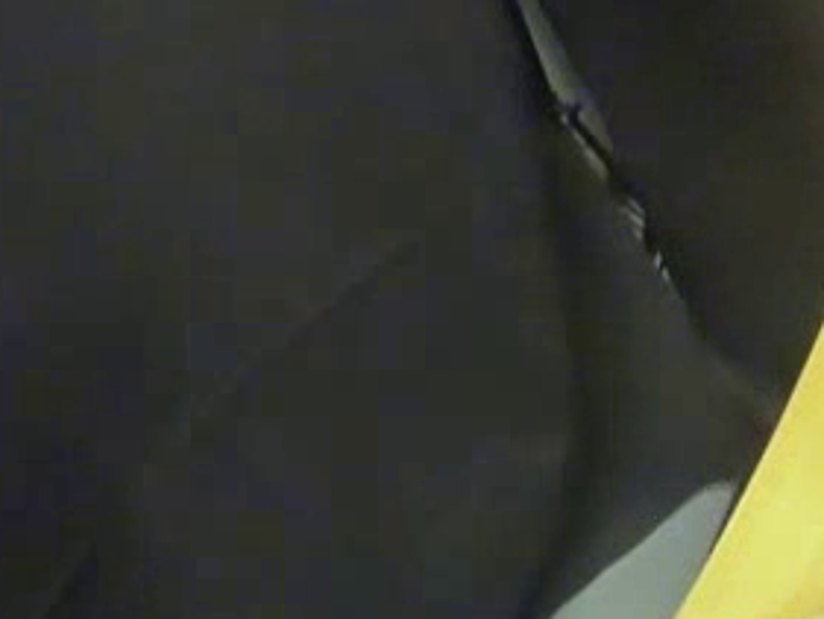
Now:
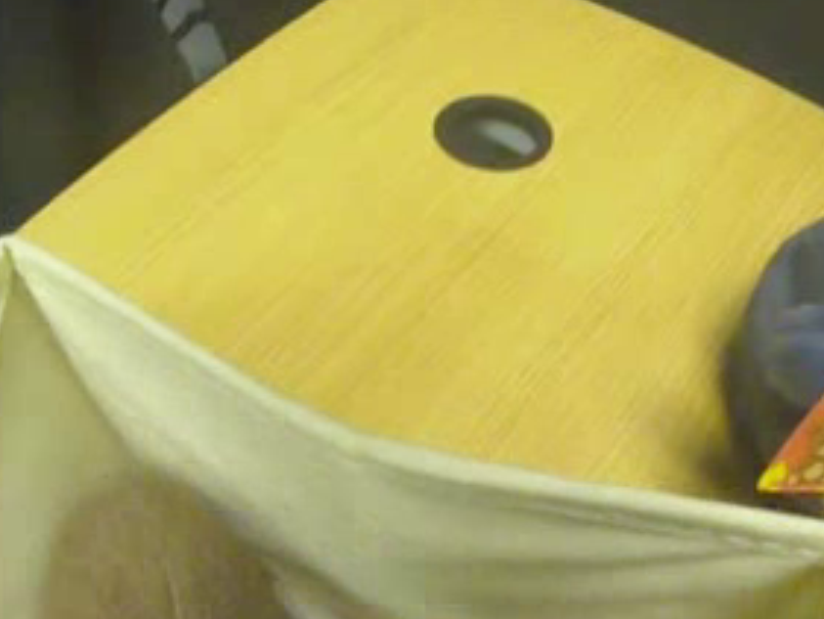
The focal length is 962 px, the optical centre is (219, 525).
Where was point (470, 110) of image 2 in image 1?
out of view
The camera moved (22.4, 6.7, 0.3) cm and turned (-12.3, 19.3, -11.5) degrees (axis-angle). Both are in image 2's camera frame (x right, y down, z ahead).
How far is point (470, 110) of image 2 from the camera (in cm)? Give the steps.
Same point in image 1: out of view, so can't triangulate
Depth ≈ 42.0 cm
